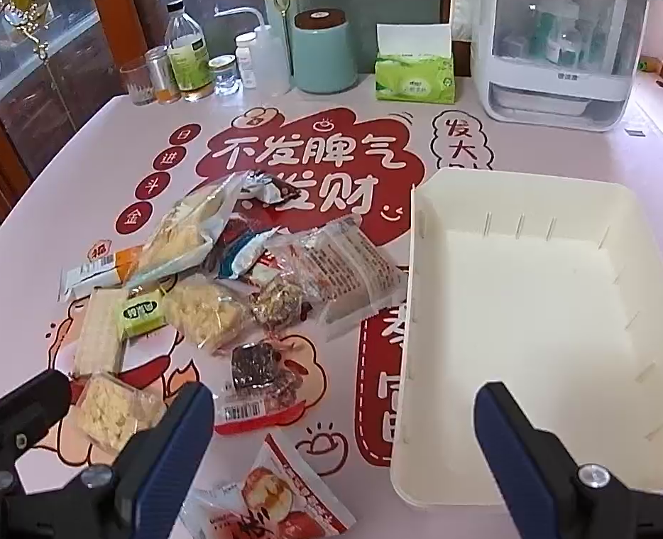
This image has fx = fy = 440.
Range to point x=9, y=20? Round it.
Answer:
0.72 m
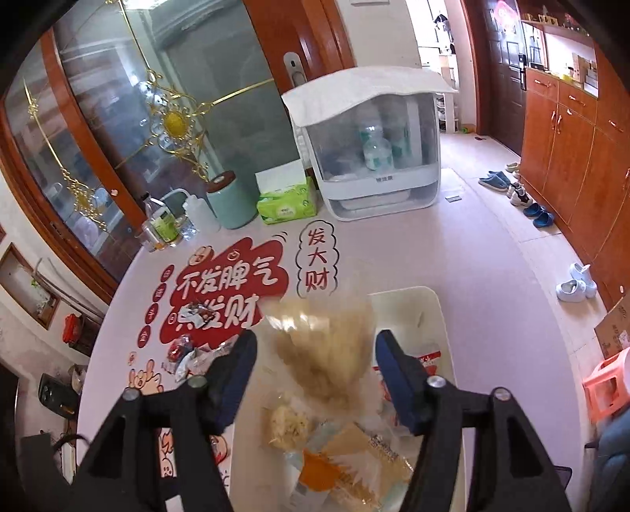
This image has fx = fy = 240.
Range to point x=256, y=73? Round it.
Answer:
0.41 m
